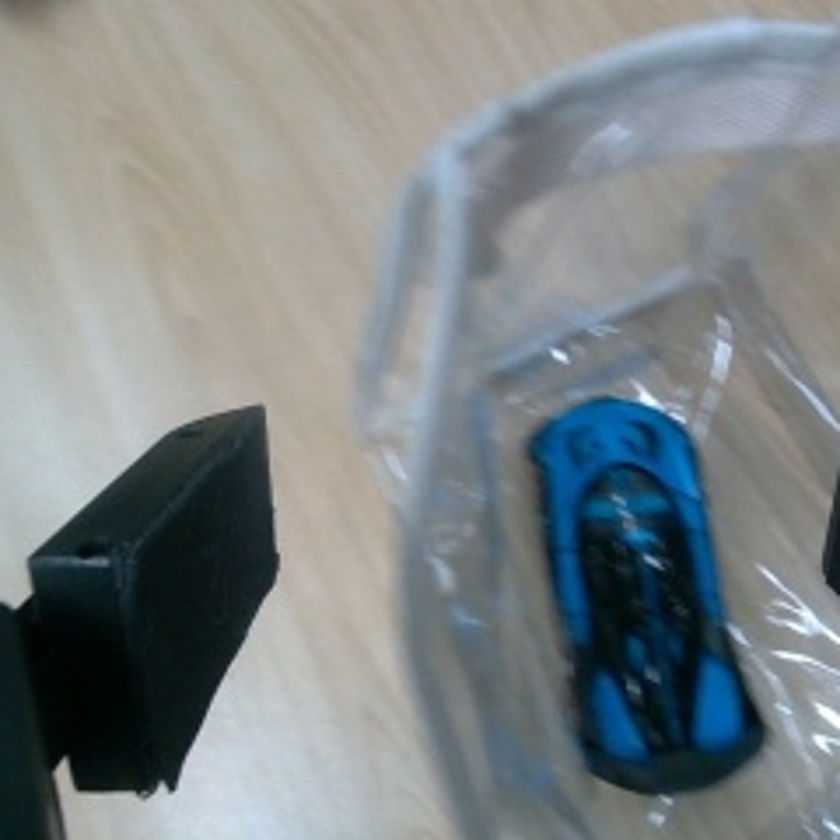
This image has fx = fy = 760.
**Is the width of the blue toy car located at (x=645, y=596) above 40 mm? Reply YES or NO.**
YES

**How long is the blue toy car located at (x=645, y=596), as best you can tell? Measure in millimeters.**
151

**Find the distance between the blue toy car located at (x=645, y=596) and the camera. Measure in millimeters.**
291

